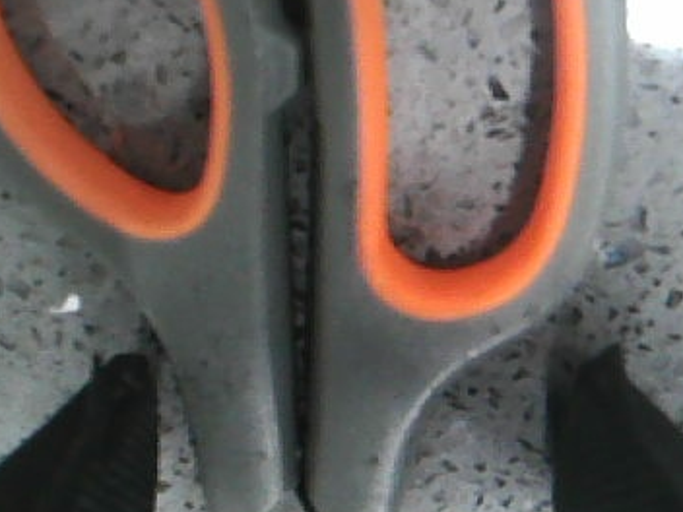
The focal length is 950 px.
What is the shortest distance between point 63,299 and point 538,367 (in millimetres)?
65

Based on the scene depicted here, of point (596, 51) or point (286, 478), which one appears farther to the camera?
point (286, 478)

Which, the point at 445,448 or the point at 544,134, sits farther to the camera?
the point at 445,448

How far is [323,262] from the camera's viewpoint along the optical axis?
0.111 m

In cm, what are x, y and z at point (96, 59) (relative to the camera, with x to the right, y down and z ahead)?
(-2.9, -2.4, 11.4)

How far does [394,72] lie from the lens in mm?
113

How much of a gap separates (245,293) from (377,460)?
0.028 meters

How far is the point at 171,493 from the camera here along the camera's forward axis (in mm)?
143

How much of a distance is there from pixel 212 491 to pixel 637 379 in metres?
0.057

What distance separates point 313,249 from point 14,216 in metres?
0.043

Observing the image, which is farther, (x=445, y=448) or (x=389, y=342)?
(x=445, y=448)

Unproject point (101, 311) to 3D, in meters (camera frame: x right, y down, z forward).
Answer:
(-0.033, 0.007, 0.133)

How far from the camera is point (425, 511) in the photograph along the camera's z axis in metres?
0.142

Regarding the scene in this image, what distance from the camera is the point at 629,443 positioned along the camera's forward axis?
9.4 cm

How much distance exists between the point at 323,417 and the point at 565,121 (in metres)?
0.047

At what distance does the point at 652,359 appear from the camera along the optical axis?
0.126 meters

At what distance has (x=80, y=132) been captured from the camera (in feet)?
0.381

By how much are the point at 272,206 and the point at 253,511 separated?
0.042 metres

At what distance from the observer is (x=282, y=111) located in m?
0.104

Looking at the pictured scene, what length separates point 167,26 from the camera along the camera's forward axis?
11.1cm

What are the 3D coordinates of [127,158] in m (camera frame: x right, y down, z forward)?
(-0.026, -0.012, 0.118)
